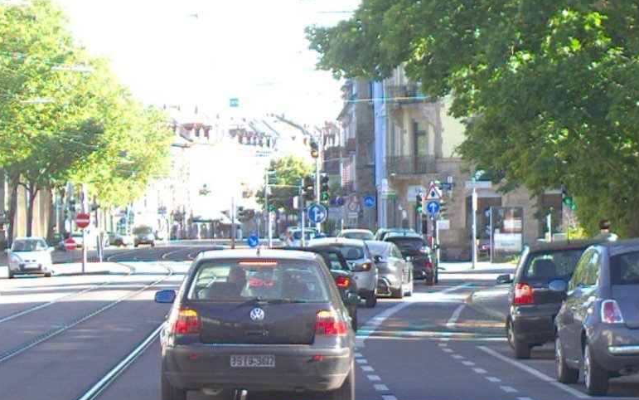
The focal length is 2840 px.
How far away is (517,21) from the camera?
146 feet

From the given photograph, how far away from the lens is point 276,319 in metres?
24.0

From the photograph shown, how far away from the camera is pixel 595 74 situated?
144ft

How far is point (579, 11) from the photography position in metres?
44.7

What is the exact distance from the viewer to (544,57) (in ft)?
147

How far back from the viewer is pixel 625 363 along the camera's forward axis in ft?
89.4

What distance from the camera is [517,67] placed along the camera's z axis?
1791 inches

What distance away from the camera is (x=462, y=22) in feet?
146
